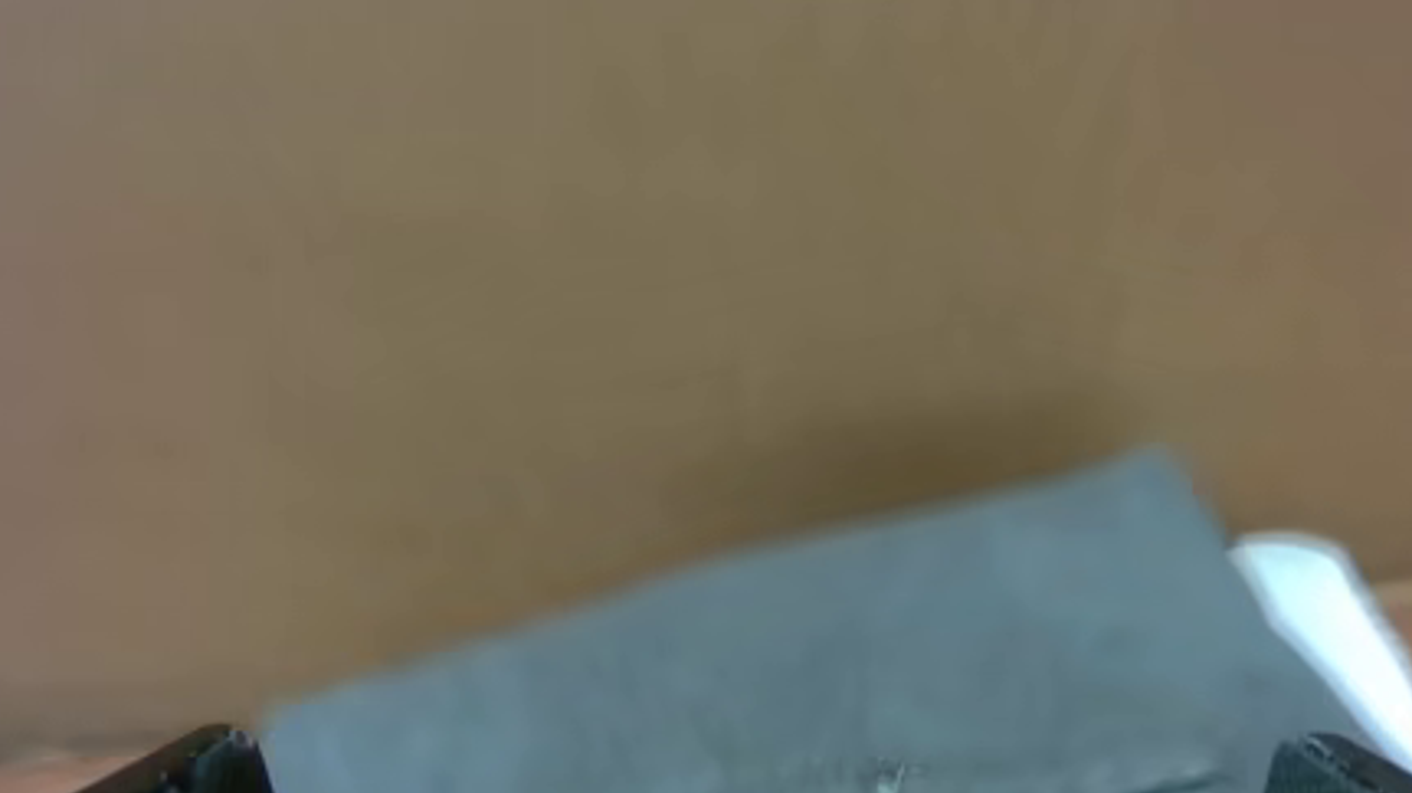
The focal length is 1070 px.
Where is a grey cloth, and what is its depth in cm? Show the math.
Location: (863, 765)
Edges: (273, 722), (1348, 722)
Apparent span = 1348 - 273 = 1075 px
Actual span ≈ 26.1 cm
Distance from the camera = focal length * actual span / apparent span = 1070 * 26.1 / 1075 = 26.0 cm
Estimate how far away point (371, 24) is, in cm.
23.9
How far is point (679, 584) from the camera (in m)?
0.282
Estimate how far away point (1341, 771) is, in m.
0.083
